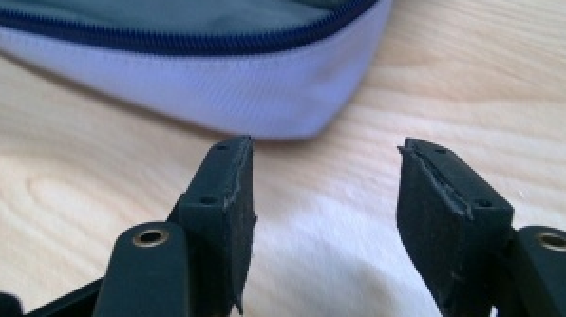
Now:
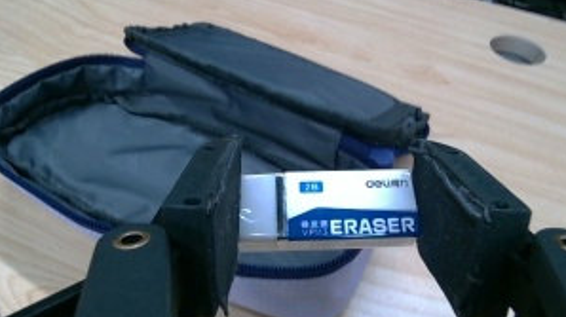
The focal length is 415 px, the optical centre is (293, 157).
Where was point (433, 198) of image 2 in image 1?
on the gripper
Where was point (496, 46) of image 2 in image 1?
out of view
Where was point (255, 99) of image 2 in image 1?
out of view
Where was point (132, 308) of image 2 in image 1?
on the gripper
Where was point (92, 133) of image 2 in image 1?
out of view
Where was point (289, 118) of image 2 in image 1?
out of view
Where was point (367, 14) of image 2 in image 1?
out of view
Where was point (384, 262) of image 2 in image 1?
[391, 85]
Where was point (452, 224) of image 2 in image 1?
on the gripper
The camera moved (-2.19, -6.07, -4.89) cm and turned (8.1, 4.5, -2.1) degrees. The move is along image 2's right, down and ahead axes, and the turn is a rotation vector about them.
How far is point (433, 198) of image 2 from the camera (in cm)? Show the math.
Same point in image 1: it moves with the camera, so can't triangulate
Depth ≈ 9.1 cm
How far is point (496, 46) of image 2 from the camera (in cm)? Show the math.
Same point in image 1: out of view, so can't triangulate
Depth ≈ 38.0 cm
